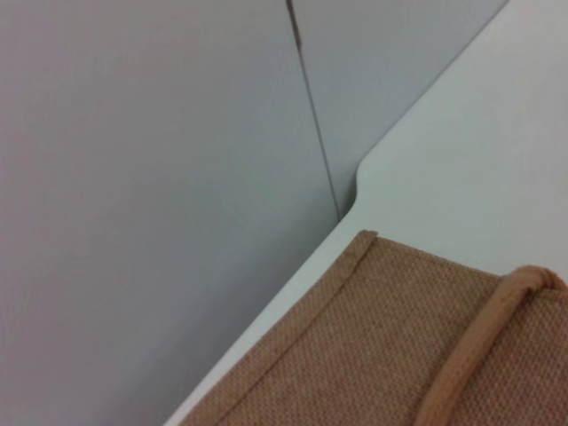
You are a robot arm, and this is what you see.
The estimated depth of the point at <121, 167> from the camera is 26.3 cm.
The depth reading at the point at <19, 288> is 24.1 cm.
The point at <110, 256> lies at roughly 27.2 cm from the camera.
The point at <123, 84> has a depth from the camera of 25.2 cm.
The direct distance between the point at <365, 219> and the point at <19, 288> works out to 22.2 cm.
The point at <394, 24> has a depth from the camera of 41.6 cm.
